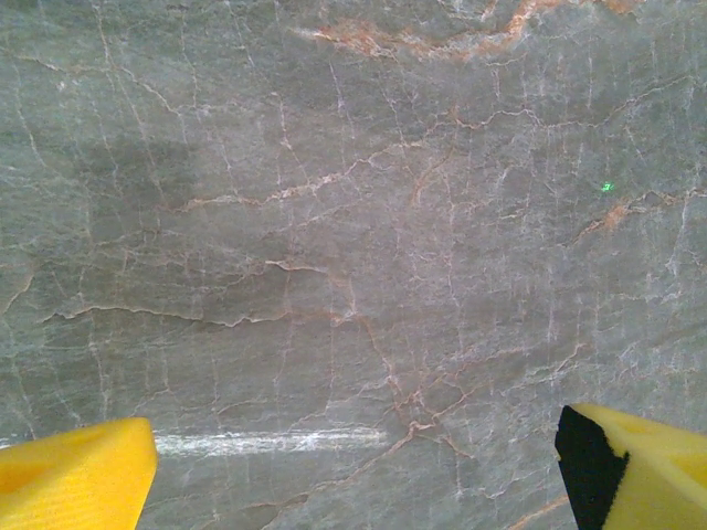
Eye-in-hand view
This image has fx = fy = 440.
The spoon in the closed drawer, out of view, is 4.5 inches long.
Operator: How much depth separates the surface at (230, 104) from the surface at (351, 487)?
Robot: About 2.0 in further away.
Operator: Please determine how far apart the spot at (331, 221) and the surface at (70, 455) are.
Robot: Looks like 4.3 in.
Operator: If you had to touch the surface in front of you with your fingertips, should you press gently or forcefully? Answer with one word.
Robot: Gently
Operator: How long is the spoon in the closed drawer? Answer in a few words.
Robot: 4.5 inches long
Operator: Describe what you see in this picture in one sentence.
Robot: A grey-green, stone-like surface with pale and rusty veins fills the view, with a white streak, a small green spot of light, and the yellow tips of my gripper at the lower corners.
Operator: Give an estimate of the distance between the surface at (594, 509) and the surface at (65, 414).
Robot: Estimated: 5.8 in.
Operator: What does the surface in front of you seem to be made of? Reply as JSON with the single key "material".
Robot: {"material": "stone"}
